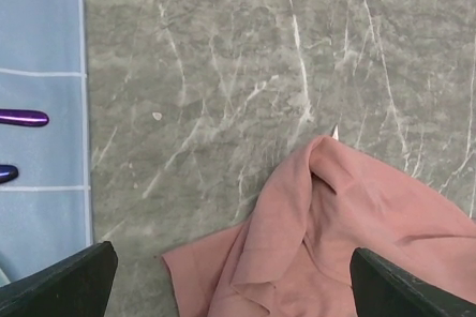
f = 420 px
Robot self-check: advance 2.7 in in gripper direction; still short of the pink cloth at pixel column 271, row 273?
yes
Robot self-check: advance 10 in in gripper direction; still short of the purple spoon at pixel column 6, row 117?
no
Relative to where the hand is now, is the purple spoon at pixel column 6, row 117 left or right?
left
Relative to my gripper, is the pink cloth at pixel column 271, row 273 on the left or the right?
right
